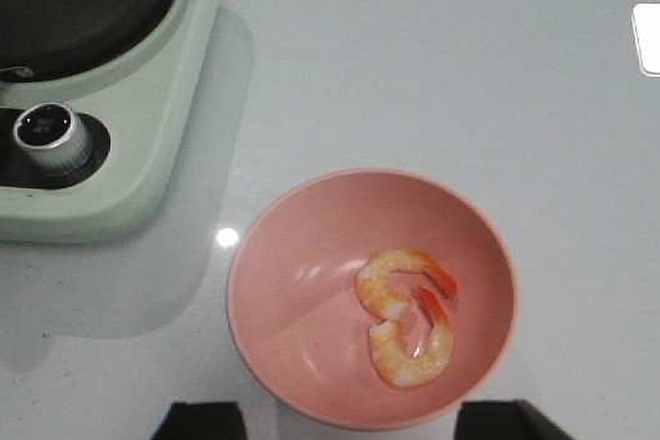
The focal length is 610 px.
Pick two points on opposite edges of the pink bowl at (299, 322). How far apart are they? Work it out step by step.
Physical size ~ 13.3 cm
Edges: (228, 299), (515, 299)
Apparent size = 515 - 228 = 287 px
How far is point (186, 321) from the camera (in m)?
0.345
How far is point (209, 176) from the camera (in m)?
0.388
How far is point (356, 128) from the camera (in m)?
0.403
